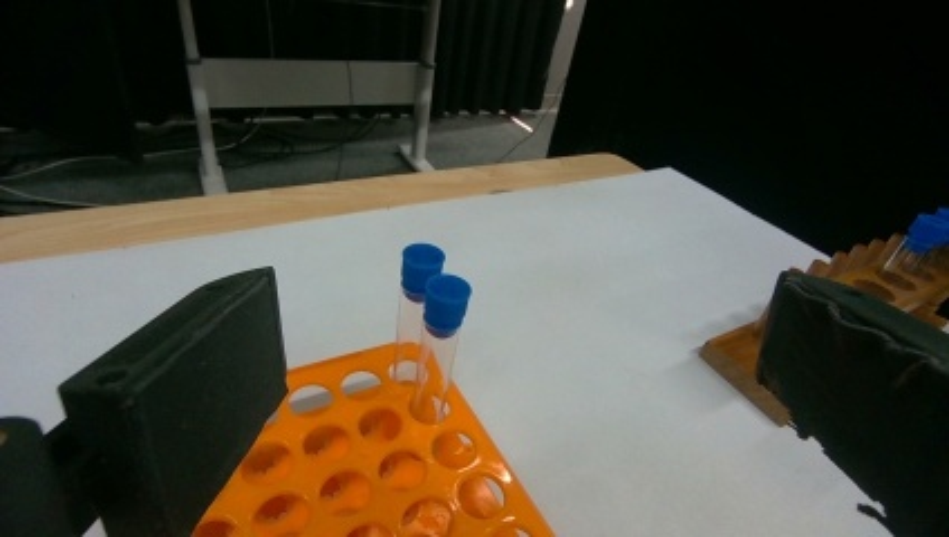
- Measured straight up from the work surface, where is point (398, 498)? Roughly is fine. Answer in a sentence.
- Point (398, 498) is 5 centimeters above the work surface.
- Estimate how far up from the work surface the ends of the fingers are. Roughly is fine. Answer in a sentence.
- The fingertips are 15 centimeters off the work surface.
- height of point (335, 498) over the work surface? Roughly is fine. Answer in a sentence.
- Point (335, 498) is 4 centimeters above the work surface.
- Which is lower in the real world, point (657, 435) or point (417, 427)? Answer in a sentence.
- Of point (657, 435) and point (417, 427), point (657, 435) is lower.
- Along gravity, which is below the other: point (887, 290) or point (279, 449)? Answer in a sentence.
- Of point (887, 290) and point (279, 449), point (279, 449) is lower.
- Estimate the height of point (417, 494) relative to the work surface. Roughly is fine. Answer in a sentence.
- Measured up from the work surface, point (417, 494) is at 5 centimeters.
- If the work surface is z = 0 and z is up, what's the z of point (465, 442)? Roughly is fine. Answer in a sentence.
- Point (465, 442) is 4 centimeters above the work surface.
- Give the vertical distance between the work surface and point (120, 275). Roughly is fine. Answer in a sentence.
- Relative to the work surface, the height of point (120, 275) is 0 centimeters.
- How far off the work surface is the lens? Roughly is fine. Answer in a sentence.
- The lens's height over the work surface is 22 centimeters.
